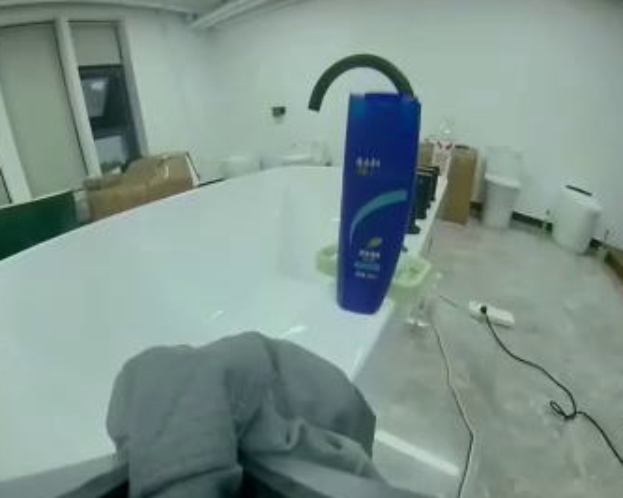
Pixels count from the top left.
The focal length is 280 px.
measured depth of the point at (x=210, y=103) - 4.19m
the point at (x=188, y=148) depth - 3.98m
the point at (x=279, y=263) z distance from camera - 1.43m
